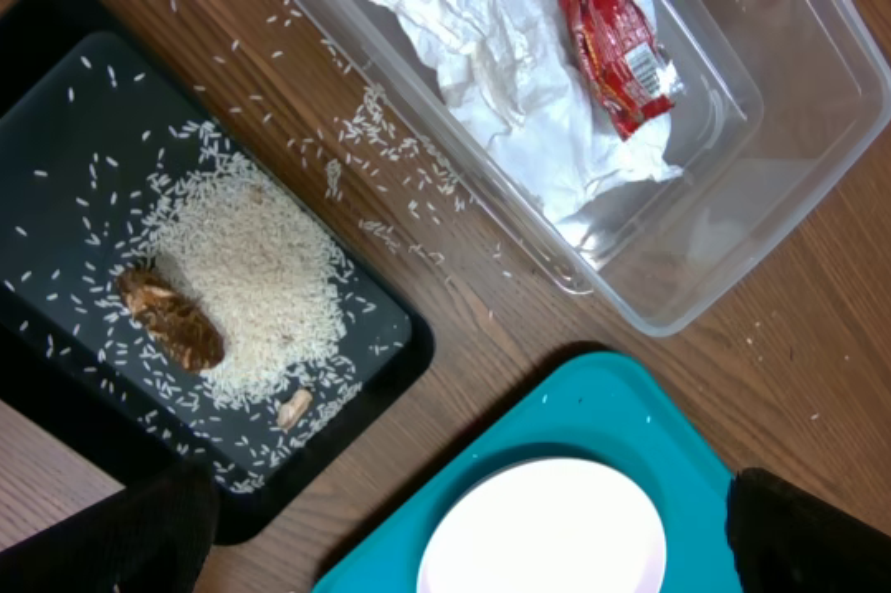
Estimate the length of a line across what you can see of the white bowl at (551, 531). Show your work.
Real size ≈ 16.7 cm
Edges: (438, 526), (662, 526)
Apparent size = 662 − 438 = 224 px
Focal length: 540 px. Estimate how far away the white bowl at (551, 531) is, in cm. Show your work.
Depth = focal length × real size ÷ apparent size = 540 × 16.7 ÷ 224 = 40.3 cm
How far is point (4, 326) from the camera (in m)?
0.30
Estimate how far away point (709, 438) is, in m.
0.41
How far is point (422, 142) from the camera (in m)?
0.33
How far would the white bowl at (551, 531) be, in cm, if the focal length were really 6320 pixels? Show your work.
Depth = focal length × real size ÷ apparent size = 6320 × 16.7 ÷ 224 = 471.2 cm
